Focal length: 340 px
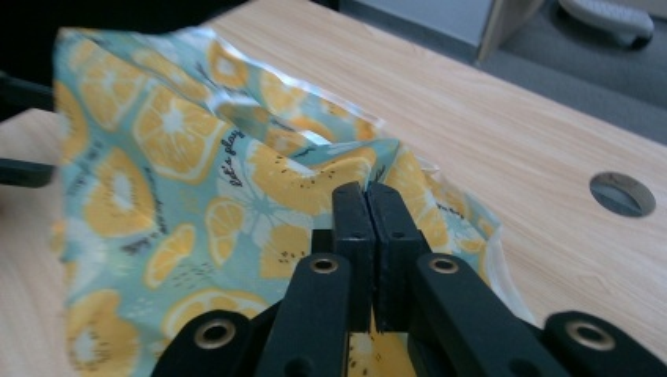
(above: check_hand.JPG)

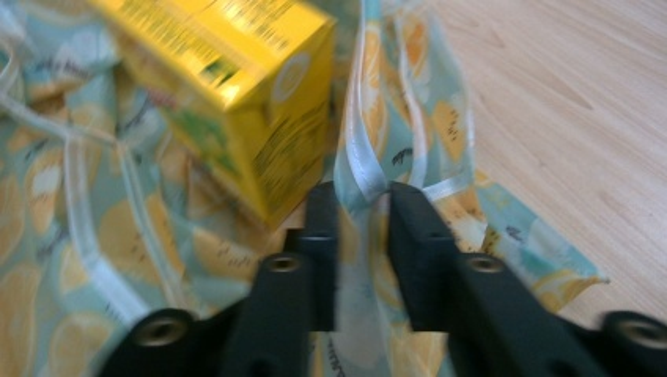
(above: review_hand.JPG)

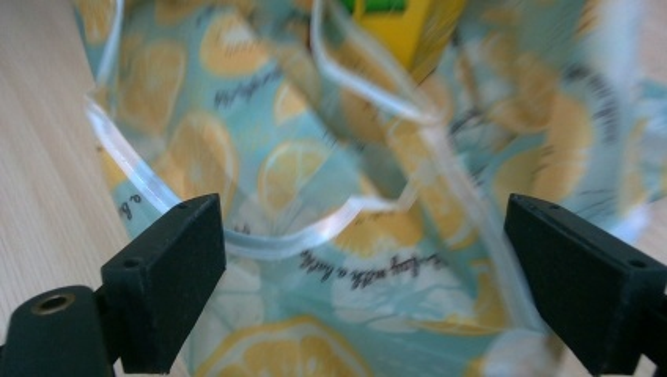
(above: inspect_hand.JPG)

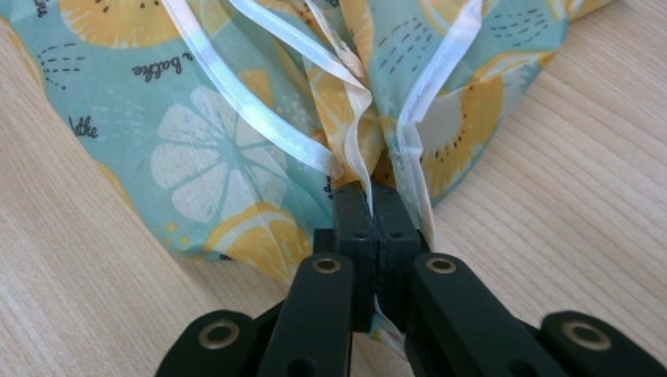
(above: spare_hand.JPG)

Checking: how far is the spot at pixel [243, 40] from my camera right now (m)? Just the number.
0.113
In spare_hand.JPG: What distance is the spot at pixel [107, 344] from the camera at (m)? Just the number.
0.107
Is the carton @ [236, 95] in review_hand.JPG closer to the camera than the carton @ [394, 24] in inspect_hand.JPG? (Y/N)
Y.
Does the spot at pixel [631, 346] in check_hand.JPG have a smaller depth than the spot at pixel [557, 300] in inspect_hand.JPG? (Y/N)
Y.
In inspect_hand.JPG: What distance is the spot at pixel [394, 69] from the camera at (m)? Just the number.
0.151
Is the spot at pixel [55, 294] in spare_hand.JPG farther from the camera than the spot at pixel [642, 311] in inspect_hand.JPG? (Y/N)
Y.
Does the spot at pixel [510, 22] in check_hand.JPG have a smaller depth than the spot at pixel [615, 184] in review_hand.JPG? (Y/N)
N.
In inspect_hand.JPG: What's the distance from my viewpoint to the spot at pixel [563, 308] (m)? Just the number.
0.074
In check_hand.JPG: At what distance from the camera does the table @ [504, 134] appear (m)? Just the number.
0.343
